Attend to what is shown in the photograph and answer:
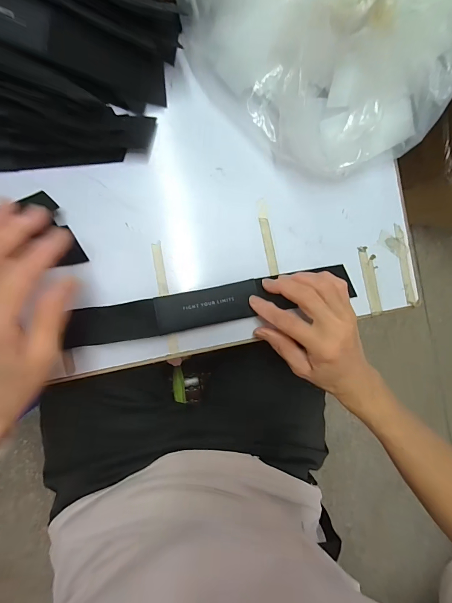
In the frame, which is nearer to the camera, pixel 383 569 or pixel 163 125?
pixel 163 125

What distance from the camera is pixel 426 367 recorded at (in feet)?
3.819

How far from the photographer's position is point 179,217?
0.336m

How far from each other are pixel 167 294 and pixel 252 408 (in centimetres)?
17.8

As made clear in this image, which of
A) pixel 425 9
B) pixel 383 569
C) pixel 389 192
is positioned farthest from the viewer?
pixel 383 569

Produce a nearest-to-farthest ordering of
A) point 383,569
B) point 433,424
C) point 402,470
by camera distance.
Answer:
point 402,470 < point 383,569 < point 433,424

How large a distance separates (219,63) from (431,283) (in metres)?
1.278

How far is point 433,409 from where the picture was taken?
1.162 meters

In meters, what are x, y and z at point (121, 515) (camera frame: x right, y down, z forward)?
(-0.104, 0.213, 0.318)

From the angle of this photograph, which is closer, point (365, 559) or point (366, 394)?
point (366, 394)

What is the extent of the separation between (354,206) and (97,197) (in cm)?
27.2

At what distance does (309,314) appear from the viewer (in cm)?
29.6

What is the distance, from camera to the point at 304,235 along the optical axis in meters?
0.349

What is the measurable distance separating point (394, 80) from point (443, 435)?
1.286 meters

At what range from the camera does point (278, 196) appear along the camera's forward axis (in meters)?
0.342

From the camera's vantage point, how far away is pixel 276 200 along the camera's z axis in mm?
342

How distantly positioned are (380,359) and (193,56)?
1.134 metres

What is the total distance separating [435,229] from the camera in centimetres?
110.2

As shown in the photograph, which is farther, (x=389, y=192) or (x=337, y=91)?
(x=389, y=192)

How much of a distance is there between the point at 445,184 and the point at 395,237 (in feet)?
1.931

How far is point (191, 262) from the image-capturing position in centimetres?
33.6

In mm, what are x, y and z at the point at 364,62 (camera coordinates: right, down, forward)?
(125, -215, 288)

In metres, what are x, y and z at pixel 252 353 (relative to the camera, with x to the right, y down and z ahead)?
(0.034, 0.067, 0.407)
